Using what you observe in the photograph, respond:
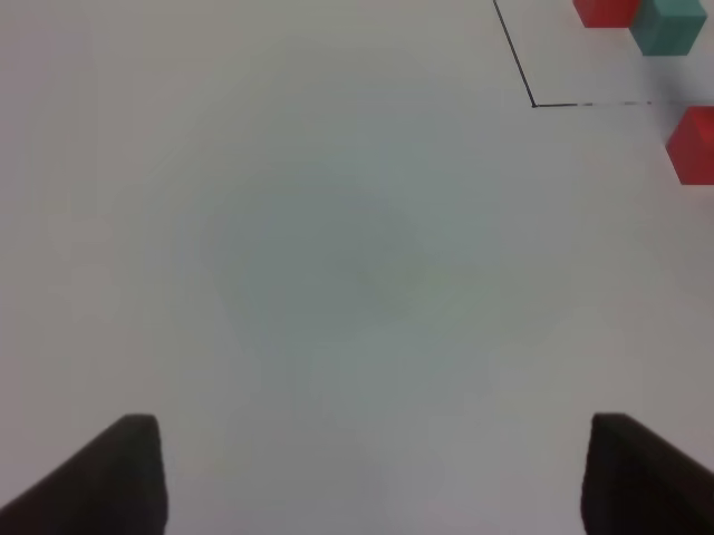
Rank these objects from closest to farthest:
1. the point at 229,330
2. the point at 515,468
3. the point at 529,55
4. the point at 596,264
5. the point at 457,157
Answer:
the point at 515,468 < the point at 229,330 < the point at 596,264 < the point at 457,157 < the point at 529,55

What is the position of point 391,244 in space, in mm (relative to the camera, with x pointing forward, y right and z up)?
(409, 21, 12)

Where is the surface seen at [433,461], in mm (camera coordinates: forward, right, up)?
(332, 38, -97)

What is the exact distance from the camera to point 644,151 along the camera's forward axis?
46.1 cm

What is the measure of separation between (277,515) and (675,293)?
25.4cm

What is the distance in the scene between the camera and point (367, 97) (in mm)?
485

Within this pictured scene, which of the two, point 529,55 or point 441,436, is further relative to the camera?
point 529,55

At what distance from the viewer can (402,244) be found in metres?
0.410

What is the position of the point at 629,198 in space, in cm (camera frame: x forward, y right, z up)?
(43.5, 17.4, 4.1)

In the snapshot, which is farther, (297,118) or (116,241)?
(297,118)

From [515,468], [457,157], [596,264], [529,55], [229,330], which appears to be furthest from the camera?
[529,55]

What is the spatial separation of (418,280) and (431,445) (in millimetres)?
99

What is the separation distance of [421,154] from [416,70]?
86 millimetres

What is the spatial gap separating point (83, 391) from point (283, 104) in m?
0.238

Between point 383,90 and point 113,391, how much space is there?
0.277 meters

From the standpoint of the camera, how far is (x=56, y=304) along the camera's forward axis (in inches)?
14.88

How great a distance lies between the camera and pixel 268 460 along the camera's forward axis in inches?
12.99

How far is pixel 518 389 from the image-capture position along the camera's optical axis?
1.167ft

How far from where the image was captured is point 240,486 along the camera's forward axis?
0.322 m

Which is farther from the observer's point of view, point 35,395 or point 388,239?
point 388,239

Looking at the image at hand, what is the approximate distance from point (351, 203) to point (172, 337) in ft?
0.451

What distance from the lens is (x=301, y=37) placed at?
1.715 feet

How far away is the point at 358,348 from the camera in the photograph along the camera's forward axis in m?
0.367
